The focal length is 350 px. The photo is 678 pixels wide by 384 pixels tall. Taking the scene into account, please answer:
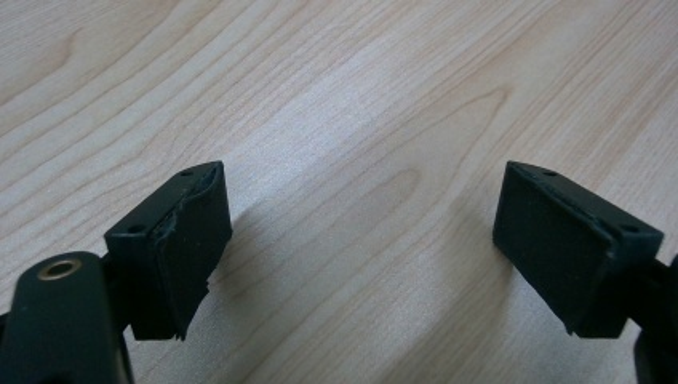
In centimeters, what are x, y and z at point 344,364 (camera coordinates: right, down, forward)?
(0.1, 4.4, 8.8)

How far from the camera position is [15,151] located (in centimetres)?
11.3

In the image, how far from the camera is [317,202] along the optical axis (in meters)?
0.106

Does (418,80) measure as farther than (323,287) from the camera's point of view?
Yes

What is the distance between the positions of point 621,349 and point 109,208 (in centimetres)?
14.6

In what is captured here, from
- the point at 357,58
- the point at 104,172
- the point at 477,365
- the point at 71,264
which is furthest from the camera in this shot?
the point at 357,58

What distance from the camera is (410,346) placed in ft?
0.294

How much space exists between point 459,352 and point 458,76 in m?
0.093

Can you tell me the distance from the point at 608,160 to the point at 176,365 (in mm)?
143

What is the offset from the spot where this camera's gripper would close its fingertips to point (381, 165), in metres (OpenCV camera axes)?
(0.009, -0.004, 0.003)

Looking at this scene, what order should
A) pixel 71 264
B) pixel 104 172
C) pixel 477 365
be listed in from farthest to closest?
pixel 104 172, pixel 477 365, pixel 71 264

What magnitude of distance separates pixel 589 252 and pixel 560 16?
12.0cm

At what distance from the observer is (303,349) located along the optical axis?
0.293 ft

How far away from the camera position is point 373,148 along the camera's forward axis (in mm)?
114

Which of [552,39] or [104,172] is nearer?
[104,172]

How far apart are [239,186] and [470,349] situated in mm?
80

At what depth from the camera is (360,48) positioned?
13.2 cm

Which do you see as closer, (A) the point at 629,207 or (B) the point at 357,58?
(A) the point at 629,207

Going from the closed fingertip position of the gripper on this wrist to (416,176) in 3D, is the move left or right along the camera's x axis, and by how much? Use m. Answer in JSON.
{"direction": "right", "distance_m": 0.020}

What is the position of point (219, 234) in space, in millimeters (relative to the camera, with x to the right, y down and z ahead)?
(-29, 10, 86)

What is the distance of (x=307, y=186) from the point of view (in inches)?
4.25

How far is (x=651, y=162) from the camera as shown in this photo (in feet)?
0.368

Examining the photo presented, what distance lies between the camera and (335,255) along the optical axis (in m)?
0.099

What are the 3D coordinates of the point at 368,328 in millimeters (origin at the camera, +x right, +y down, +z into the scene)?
(8, 36, 91)

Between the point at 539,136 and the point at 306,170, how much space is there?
0.079 metres

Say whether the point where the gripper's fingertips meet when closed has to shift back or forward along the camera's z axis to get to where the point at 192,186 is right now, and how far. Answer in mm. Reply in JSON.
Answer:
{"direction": "back", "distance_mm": 31}

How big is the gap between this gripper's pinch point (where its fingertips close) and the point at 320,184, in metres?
0.011
